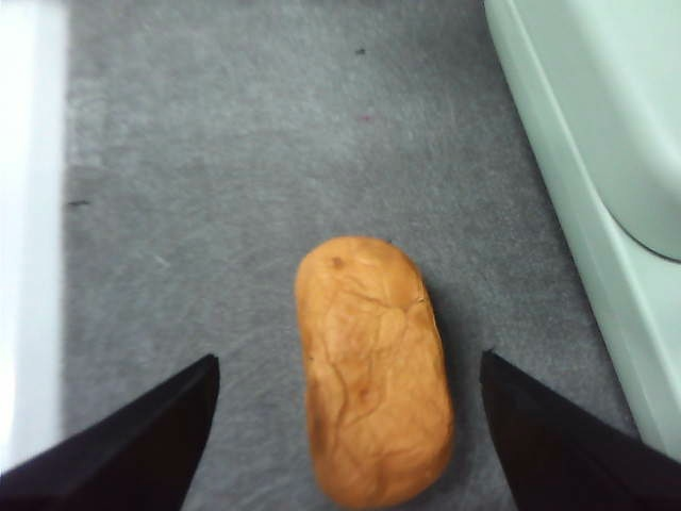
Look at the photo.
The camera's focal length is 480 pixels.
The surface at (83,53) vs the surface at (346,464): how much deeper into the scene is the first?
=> about 11.3 cm
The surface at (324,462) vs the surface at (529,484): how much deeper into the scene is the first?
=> about 4.8 cm
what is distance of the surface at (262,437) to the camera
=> about 18.5 cm
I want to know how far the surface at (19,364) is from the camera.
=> about 19.5 cm
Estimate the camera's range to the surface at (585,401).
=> about 19.0 cm
